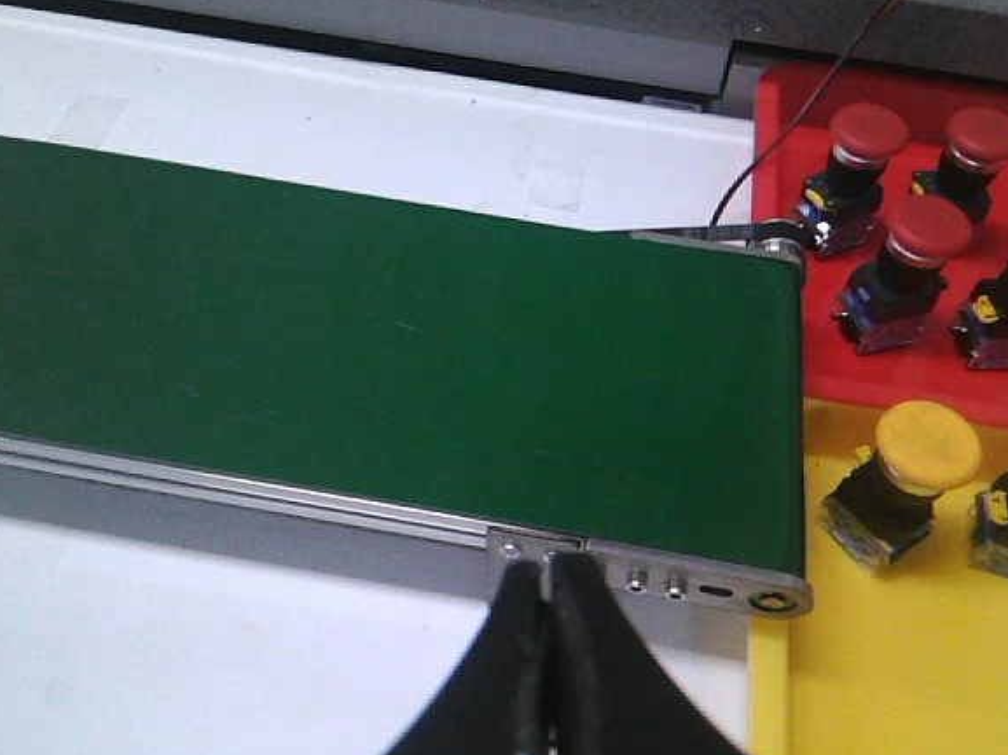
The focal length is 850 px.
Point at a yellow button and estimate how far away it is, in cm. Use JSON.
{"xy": [930, 453], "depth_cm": 31.3}
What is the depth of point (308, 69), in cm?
55.9
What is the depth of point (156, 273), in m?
0.35
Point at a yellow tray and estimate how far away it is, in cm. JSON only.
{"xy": [935, 698], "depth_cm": 33.4}
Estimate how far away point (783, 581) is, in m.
0.29
